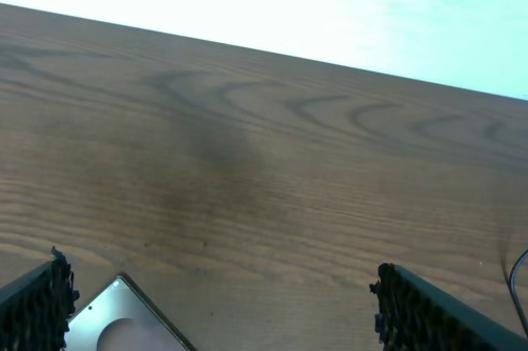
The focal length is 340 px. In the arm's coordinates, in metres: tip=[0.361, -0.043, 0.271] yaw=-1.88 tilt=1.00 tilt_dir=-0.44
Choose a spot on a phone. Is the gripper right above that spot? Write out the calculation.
Phone: at (122, 314)
Where the gripper would land: (176, 339)
Offset right in the picture ≈ -0.053 m
Offset up in the picture ≈ 0.020 m
Picture right, in the arm's axes = (cos(yaw), sin(yaw)) = (cos(-1.88), sin(-1.88)) = (-0.304, -0.953)
Picture up, in the arm's axes = (-sin(yaw), cos(yaw)) = (0.953, -0.304)
Move = offset right × picture right + offset up × picture up = -0.053 × (-0.304, -0.953) + 0.020 × (0.953, -0.304) = (0.035, 0.044) m
New position = tip + move = (0.361, -0.043) + (0.035, 0.044) = (0.396, 0.001) m
Distance to move = √(0.035² + 0.044²) = 0.056 m
Lined up (within 0.02 m)? 0.056 ≥ 0.02, so no
